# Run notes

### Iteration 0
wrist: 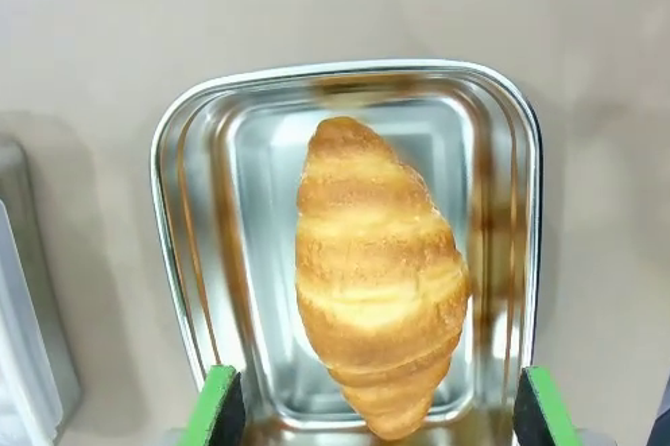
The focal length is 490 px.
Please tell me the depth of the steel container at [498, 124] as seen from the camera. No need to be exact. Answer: 167 mm.

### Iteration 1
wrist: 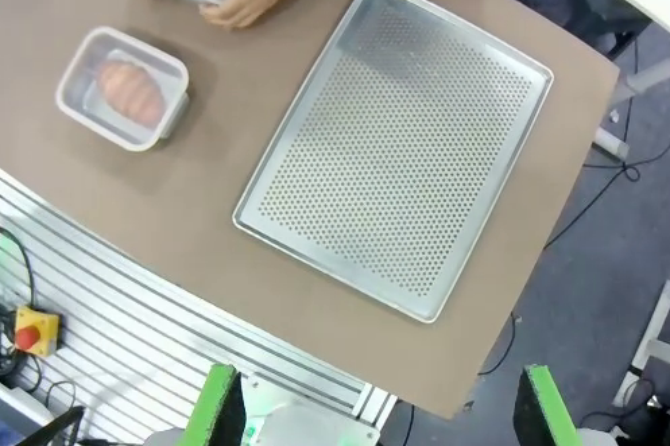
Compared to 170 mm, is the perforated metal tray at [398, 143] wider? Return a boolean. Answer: True
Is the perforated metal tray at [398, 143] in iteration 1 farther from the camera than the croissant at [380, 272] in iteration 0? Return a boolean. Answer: True
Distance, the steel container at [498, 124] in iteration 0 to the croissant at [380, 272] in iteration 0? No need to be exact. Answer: 67 mm.
